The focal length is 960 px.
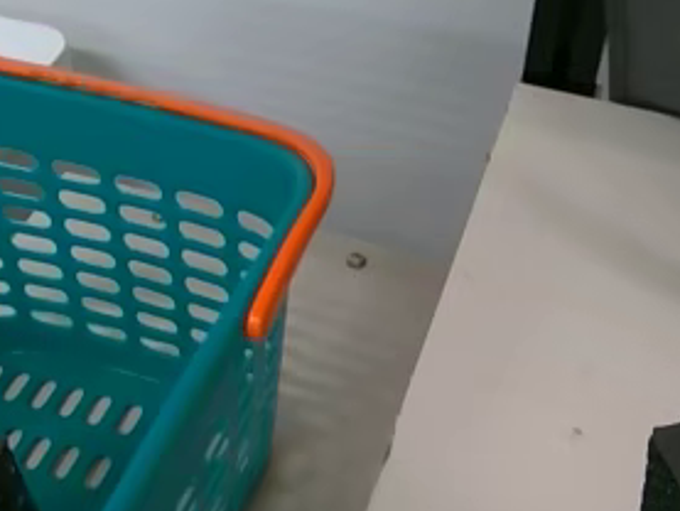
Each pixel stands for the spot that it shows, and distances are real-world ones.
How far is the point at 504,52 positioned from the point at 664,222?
29.7 centimetres

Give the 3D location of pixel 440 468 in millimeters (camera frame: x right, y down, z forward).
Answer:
(39, 82, 363)

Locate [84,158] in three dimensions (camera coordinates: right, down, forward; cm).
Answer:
(-12.4, -4.6, 48.2)

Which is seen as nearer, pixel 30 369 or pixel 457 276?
pixel 457 276

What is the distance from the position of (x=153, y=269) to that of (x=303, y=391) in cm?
11.6

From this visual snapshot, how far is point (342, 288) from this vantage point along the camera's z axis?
0.619 meters

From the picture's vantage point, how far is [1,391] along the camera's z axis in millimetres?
563

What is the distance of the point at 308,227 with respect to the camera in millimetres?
363

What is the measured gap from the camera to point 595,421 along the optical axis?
14.84 inches

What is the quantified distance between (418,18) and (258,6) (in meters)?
0.127

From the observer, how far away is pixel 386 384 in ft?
1.849

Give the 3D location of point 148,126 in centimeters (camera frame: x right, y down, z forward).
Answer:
(-8.7, -5.8, 45.4)

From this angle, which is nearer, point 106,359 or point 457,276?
point 457,276

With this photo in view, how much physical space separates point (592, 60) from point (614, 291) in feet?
0.480

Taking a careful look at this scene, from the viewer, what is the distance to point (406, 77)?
76.0 cm

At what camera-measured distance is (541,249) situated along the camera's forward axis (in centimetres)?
44.4

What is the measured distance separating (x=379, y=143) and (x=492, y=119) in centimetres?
10.2

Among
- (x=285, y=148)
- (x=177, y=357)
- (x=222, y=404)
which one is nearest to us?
(x=222, y=404)

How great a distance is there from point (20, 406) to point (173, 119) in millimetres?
213

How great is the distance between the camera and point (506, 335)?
1.341 feet

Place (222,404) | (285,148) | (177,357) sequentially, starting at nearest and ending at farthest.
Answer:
(222,404) → (285,148) → (177,357)

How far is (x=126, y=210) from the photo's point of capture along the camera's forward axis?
1.619 ft
